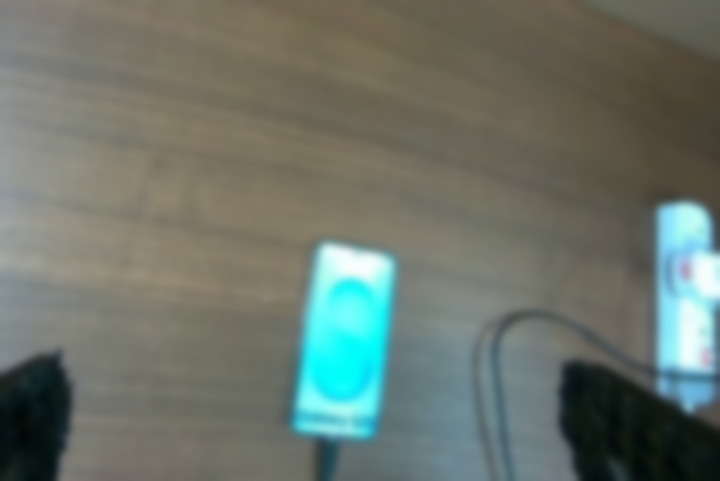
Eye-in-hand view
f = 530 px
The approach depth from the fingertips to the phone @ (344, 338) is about 255 mm.
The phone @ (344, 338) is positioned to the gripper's right.
